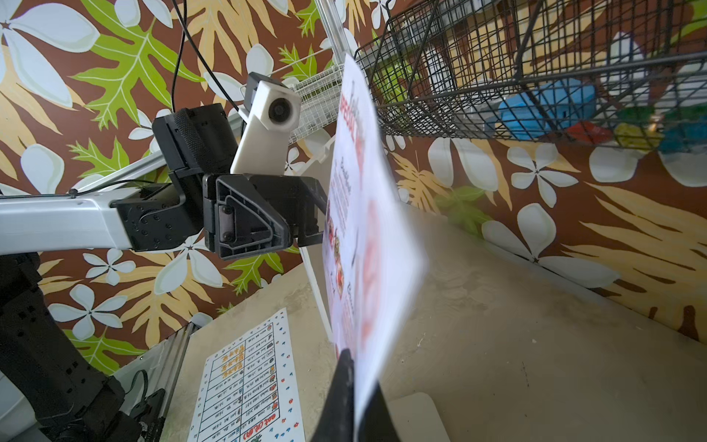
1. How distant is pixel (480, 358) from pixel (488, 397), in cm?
4.8 cm
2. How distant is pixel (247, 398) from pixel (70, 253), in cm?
54.3 cm
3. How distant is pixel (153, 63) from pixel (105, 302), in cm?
56.8 cm
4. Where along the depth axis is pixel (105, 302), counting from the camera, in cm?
64.0 cm
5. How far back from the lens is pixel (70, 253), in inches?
23.0 in
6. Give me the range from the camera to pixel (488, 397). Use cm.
30.7 cm
